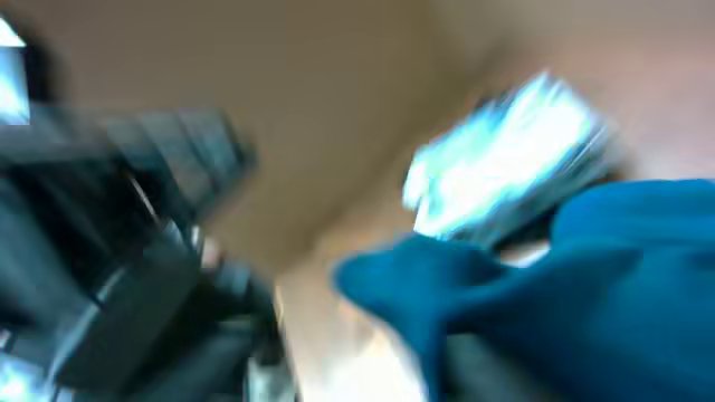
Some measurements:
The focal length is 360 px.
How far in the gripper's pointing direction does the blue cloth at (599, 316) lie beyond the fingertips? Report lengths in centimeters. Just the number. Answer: 1.1
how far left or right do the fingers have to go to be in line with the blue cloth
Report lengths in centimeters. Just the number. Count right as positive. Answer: 7.3
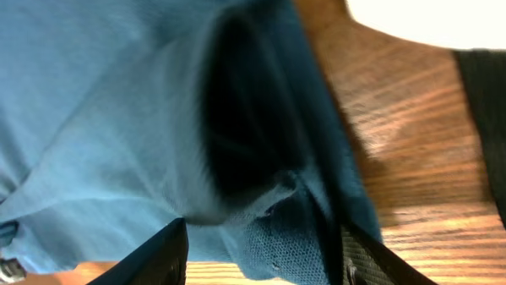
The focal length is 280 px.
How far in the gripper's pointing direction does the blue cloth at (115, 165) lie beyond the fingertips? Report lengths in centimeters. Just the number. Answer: 6.4
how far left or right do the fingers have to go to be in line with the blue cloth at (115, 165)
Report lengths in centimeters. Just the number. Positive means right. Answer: -8.9
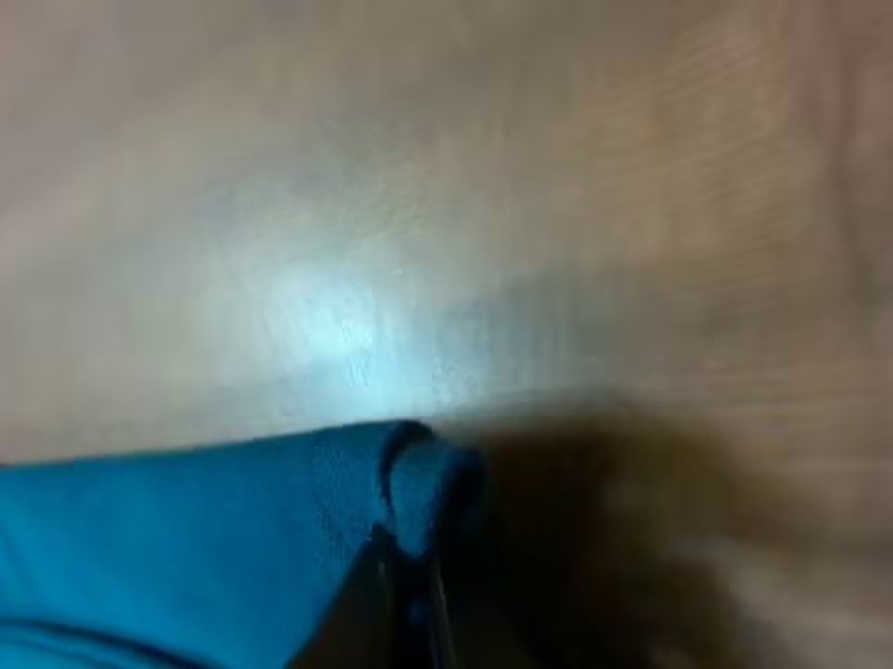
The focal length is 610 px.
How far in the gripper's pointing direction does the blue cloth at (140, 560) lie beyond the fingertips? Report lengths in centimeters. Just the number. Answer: 5.2
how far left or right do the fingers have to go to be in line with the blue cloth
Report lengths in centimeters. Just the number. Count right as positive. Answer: -7.9
